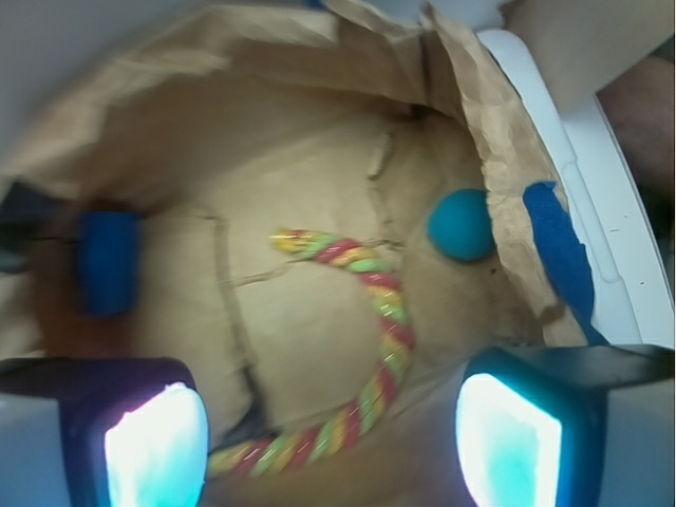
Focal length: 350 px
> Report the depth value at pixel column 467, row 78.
approximately 11.3 centimeters
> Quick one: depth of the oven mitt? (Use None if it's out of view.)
None
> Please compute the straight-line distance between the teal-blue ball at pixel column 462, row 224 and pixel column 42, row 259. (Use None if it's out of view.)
approximately 20.6 centimeters
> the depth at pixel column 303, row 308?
approximately 21.4 centimeters
